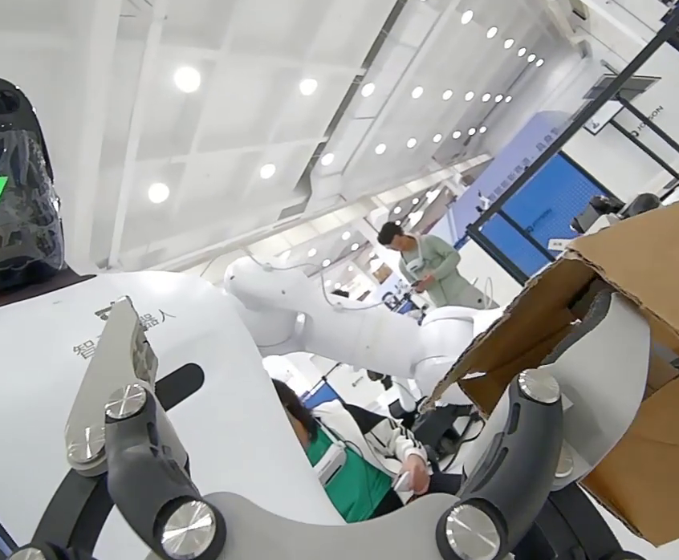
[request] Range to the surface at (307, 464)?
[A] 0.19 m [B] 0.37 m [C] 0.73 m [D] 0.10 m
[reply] B
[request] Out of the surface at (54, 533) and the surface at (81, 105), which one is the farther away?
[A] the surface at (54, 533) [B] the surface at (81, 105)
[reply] B
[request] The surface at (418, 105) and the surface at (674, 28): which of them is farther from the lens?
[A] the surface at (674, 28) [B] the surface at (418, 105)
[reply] B
